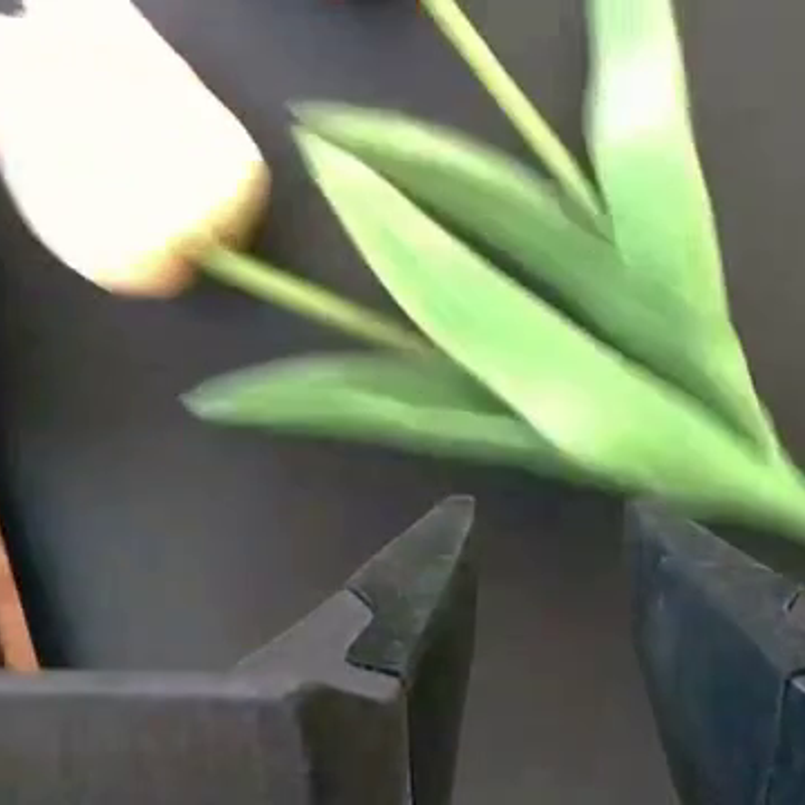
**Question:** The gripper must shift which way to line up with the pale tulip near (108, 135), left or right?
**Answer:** Left.

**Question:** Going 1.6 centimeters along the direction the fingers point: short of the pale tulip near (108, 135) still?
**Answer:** Yes.

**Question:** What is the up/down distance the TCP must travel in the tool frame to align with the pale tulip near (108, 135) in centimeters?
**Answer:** 5.7 centimeters up.

